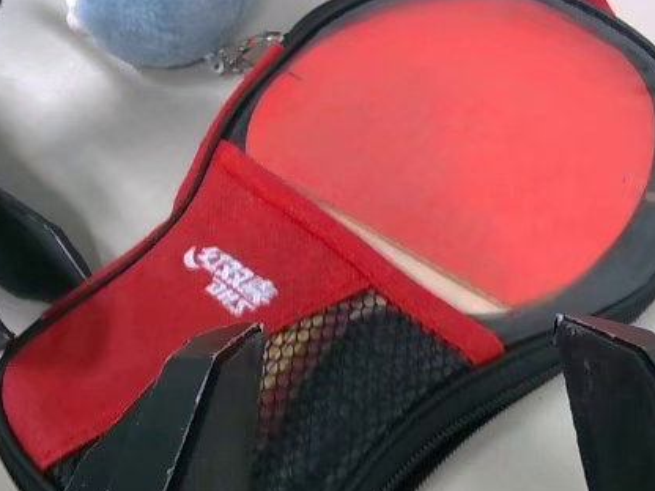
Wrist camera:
Seen from the camera, the point at <643, 47> lies at a depth of 25.4 centimetres.
The range from the camera to the table tennis paddle near <455, 132> is 24.1 centimetres.
The direct distance between the point at <82, 411> and the table tennis paddle near <455, 132> works out to 16.3 centimetres.
From the camera's viewpoint, the closer of the point at <597, 386> and the point at <82, 411> is the point at <597, 386>.
Of the point at <57, 121> and the point at <284, 369>, the one nearer the lens is the point at <284, 369>.
The camera sees the point at <252, 84> at a depth of 25.3 centimetres.
